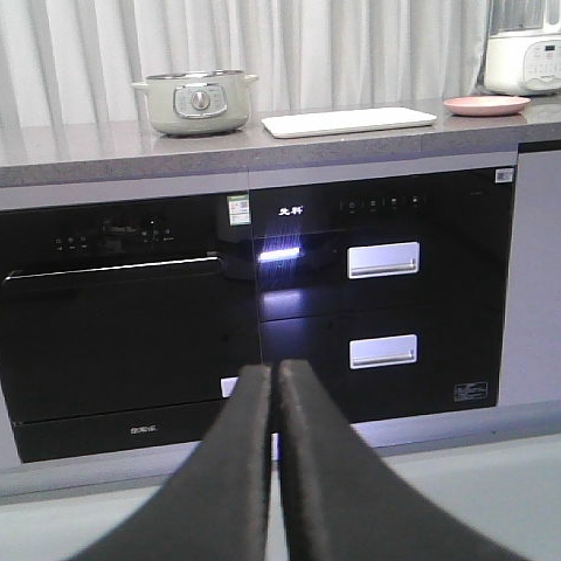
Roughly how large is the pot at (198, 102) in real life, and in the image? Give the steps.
Real size ≈ 23.8 cm
Endpoints: (148, 106), (249, 99)
Size in pixels = √((249 - 148)² + (106 - 99)²) = 101 px
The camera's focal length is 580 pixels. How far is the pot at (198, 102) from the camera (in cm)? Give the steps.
Distance from the camera = focal length · real size / size in pixels = 580 · 23.8 / 101 = 136.7 cm
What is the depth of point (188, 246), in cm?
123.8
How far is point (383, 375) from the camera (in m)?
1.412
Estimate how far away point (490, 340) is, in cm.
140.8
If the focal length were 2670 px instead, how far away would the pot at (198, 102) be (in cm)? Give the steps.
Distance from the camera = focal length · real size / size in pixels = 2670 · 23.8 / 101 = 629.2 cm
